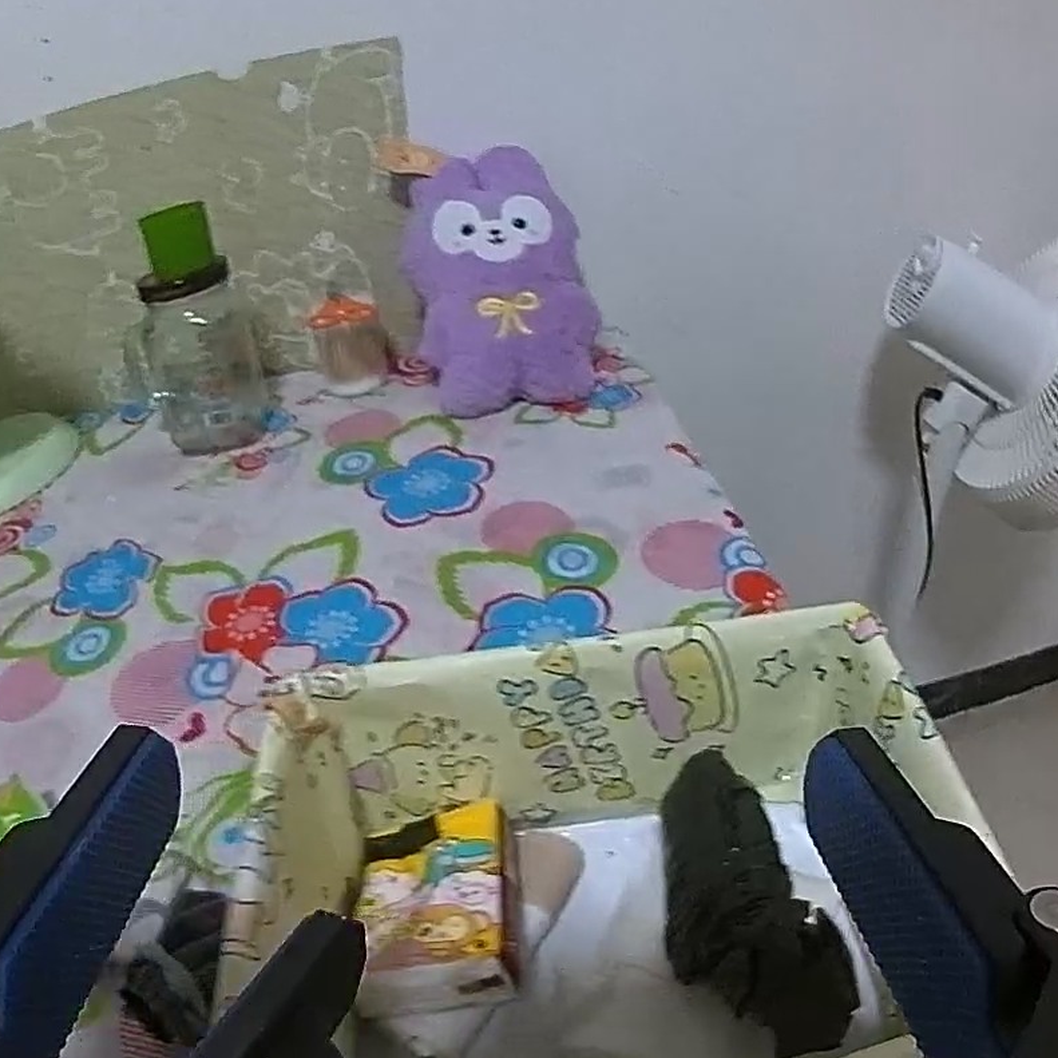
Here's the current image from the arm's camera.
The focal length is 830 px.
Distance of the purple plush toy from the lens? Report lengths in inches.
23.2 inches
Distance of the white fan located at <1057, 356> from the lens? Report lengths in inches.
22.3 inches
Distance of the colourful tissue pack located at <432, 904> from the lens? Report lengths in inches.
9.0 inches
